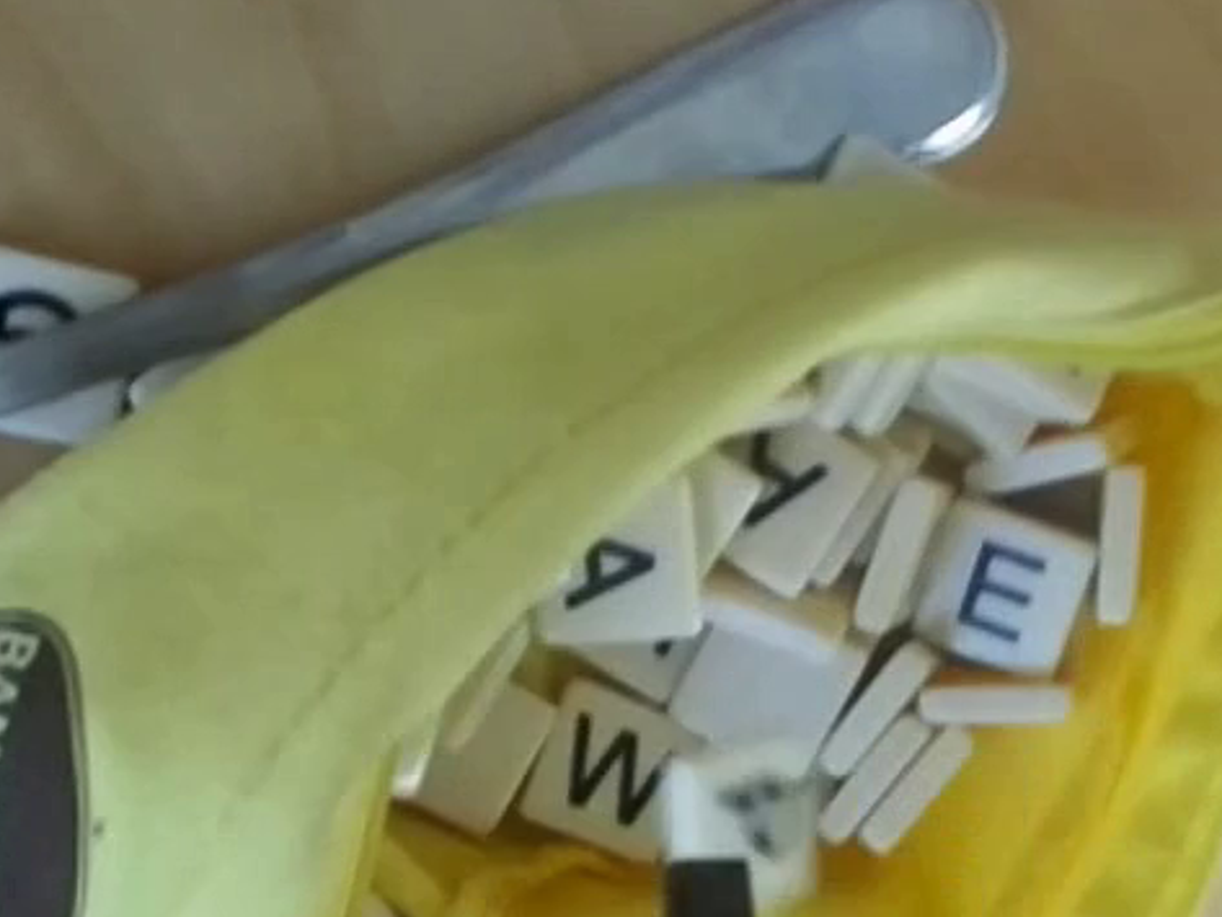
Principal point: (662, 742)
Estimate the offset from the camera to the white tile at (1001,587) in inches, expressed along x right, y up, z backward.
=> (1.6, 0.7, -8.9)
